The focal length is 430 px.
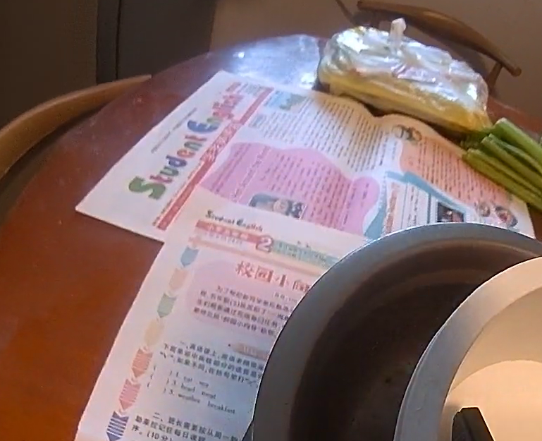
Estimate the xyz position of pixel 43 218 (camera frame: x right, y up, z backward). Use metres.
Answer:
(-0.170, 0.009, -0.293)

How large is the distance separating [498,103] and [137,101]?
0.535 m

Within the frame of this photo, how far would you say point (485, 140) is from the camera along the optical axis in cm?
42.6

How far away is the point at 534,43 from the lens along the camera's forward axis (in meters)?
1.081

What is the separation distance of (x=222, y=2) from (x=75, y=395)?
50.21 inches

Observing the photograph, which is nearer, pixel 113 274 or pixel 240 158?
pixel 113 274

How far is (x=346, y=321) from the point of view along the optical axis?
11.1 centimetres

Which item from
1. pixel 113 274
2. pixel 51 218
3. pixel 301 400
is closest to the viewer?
pixel 301 400

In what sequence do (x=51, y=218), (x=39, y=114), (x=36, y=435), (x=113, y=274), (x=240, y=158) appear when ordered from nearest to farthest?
(x=36, y=435) → (x=113, y=274) → (x=51, y=218) → (x=240, y=158) → (x=39, y=114)

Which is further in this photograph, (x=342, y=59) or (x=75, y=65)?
(x=75, y=65)

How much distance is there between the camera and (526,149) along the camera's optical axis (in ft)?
1.325

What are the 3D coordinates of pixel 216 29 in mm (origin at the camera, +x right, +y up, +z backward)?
(-200, 607, -1290)

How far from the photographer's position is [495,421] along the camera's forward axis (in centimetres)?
10.9

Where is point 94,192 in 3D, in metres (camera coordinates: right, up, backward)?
(-0.137, 0.026, -0.316)

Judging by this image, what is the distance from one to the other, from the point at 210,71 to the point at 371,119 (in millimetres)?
194

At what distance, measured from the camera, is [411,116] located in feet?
1.512

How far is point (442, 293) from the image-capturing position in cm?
12.6

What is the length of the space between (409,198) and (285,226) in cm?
12.0

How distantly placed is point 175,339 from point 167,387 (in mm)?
30

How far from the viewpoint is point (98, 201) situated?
311mm

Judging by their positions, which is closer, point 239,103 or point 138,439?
point 138,439

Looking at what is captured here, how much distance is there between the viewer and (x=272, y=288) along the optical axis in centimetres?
27.2

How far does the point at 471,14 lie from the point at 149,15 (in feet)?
2.887
